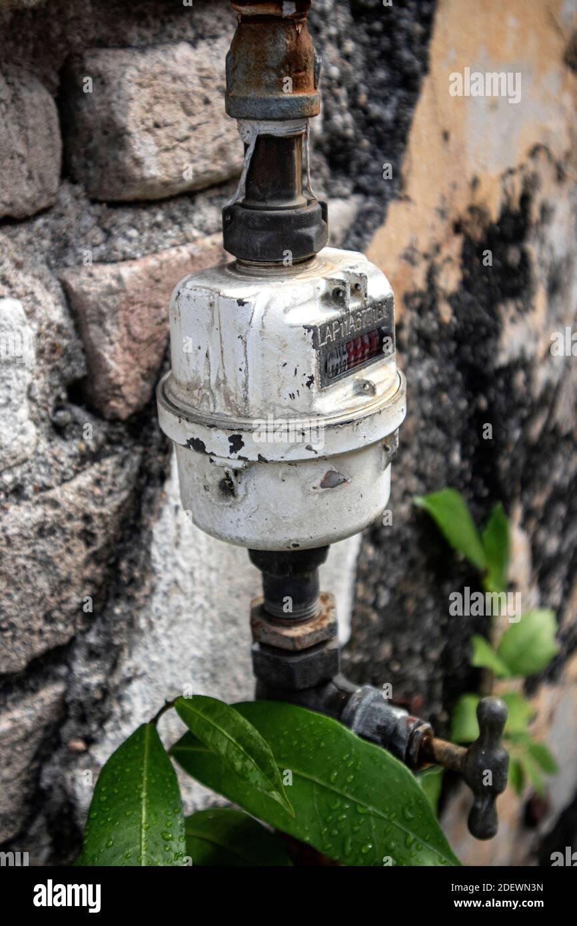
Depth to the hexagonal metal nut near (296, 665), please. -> 677 mm
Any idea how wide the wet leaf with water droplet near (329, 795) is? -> 49 mm
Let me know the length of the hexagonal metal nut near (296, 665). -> 39 mm
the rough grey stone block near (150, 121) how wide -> 73 mm
